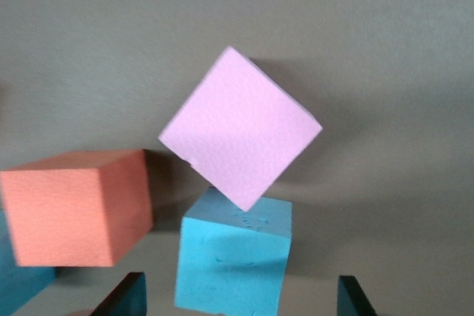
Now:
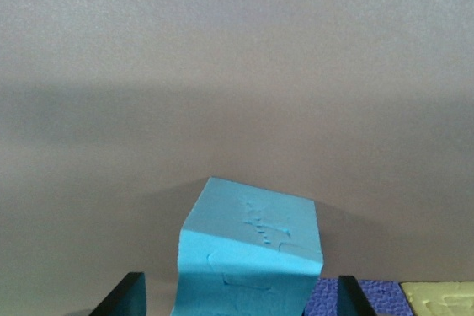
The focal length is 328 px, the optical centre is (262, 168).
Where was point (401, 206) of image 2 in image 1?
out of view
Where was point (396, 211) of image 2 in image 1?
out of view
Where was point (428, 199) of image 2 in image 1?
out of view
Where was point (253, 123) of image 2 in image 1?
[433, 308]
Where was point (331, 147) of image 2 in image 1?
out of view
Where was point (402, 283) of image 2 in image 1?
out of view
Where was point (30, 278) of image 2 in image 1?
out of view
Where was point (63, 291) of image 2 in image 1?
out of view
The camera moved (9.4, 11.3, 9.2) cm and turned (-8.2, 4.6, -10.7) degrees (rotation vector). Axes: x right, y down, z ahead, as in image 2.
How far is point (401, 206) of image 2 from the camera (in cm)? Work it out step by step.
In image 1: out of view, so can't triangulate
Depth by eye ~ 18.6 cm
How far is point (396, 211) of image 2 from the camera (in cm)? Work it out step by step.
In image 1: out of view, so can't triangulate
Depth by eye ~ 18.7 cm
